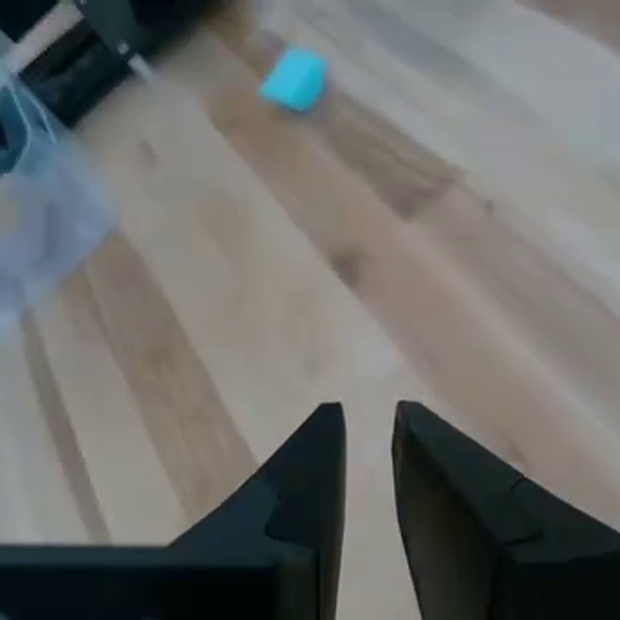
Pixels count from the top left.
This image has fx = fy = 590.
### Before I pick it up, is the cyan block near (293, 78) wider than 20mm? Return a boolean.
true

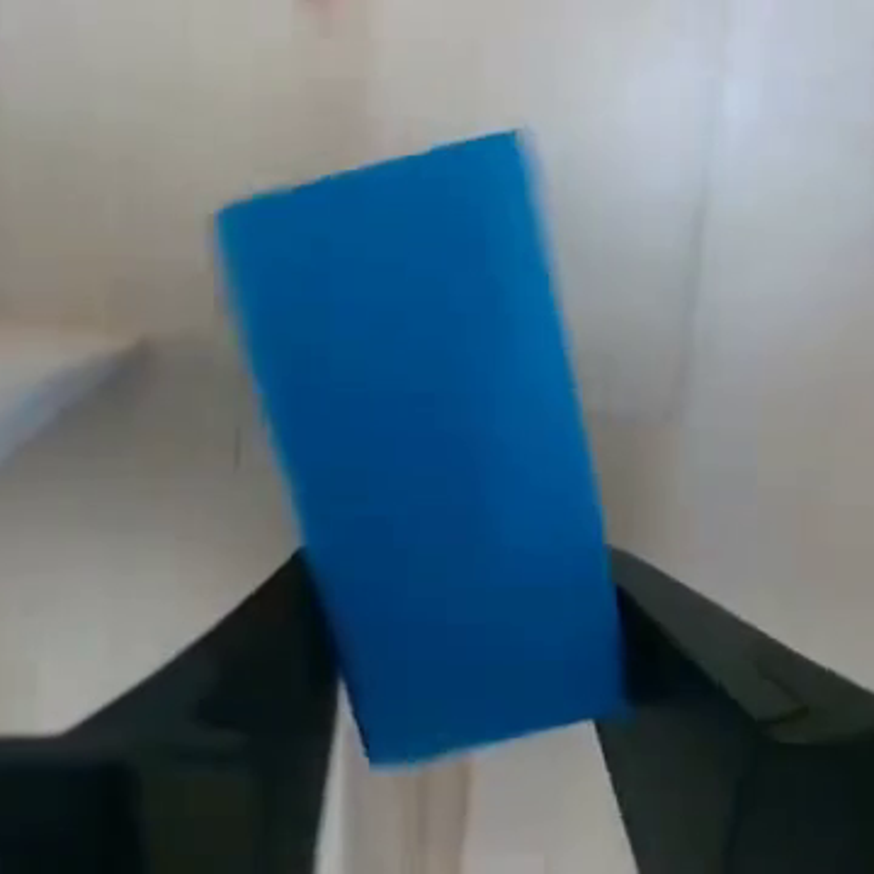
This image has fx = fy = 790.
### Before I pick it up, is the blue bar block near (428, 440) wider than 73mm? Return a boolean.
false

